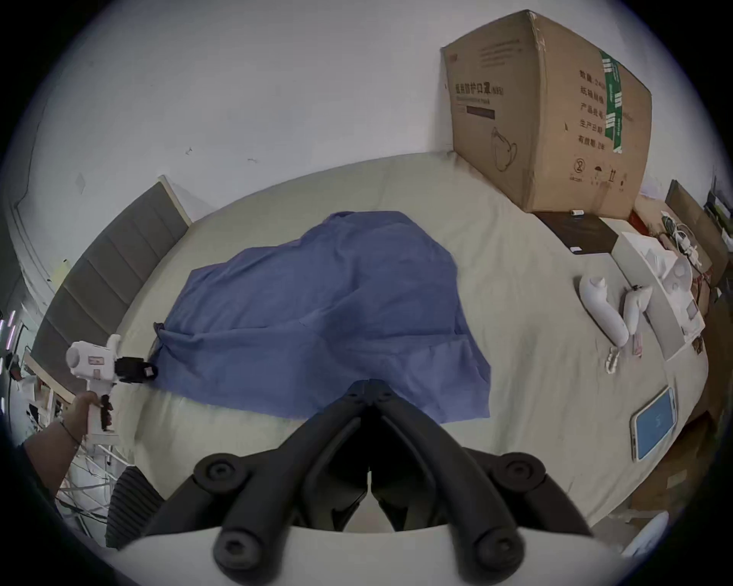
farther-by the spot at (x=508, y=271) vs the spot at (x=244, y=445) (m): 0.100
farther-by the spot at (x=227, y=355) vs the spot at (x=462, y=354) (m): 0.068
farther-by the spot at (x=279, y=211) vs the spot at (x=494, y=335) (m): 0.399
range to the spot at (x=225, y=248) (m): 0.572
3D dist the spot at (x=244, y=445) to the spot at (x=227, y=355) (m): 0.153
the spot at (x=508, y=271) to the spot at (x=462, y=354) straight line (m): 0.175
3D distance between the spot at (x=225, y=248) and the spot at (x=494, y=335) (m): 0.713
